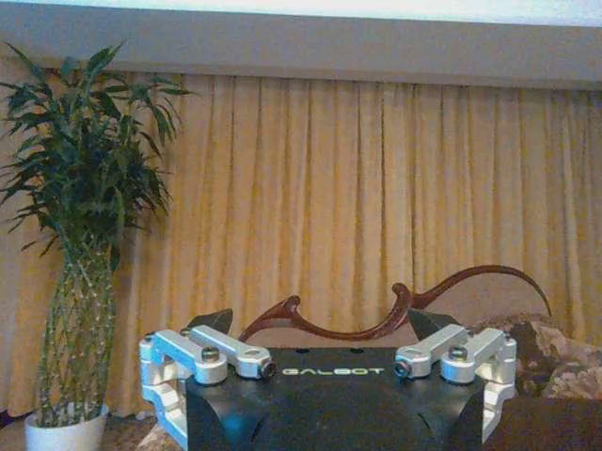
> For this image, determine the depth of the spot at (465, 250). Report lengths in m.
2.52
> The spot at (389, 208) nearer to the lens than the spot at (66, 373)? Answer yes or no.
no
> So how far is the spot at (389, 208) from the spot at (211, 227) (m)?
1.20
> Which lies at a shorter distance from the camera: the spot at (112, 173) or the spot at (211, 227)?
spot at (112, 173)
